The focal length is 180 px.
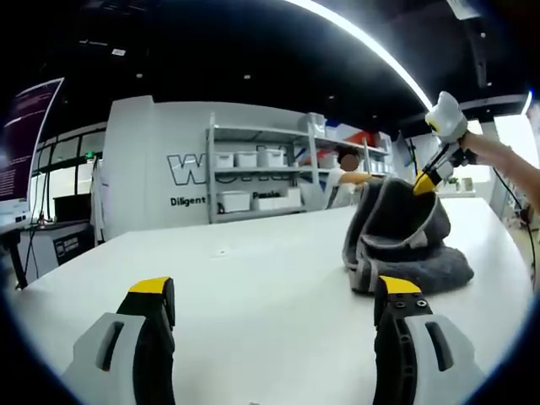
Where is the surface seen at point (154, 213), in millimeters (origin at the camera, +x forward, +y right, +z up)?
(2154, -1691, -176)

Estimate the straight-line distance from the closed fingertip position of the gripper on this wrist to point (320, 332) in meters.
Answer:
0.086

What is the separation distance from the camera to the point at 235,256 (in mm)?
384

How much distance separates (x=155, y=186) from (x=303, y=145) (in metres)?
2.693

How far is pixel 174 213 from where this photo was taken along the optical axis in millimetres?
2316

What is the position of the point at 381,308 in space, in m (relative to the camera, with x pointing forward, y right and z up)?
(0.070, 0.058, -0.057)

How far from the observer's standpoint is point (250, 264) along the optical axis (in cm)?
33.5

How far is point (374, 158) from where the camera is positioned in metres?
4.184

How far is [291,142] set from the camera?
3.045 meters

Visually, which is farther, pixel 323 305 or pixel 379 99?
pixel 379 99

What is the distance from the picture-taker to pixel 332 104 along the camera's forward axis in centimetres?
310.9

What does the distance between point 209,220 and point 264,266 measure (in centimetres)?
242.9

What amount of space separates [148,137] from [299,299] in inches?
113.19

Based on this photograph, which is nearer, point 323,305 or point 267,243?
point 323,305

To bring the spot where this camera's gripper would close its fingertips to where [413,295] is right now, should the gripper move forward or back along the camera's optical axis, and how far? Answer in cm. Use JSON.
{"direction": "back", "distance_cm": 5.9}

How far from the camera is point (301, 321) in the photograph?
0.502 ft

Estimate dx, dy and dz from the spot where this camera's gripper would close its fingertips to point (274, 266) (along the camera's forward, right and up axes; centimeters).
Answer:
(19.6, 0.5, -7.0)

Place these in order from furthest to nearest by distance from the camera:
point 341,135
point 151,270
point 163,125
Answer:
point 341,135 > point 163,125 > point 151,270

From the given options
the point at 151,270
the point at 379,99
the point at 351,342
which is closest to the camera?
the point at 351,342

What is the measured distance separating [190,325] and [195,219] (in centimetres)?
256.3

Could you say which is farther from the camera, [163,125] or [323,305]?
[163,125]

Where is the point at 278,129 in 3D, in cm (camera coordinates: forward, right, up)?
(244.6, 7.0, 104.1)

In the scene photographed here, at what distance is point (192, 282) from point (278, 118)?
132.76 inches

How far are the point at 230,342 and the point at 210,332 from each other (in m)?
0.026

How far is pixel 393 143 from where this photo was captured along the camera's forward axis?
4.468 meters

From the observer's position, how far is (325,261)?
32.0 centimetres

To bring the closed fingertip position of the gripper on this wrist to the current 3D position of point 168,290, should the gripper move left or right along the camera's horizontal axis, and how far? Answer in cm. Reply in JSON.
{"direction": "left", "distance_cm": 6.3}
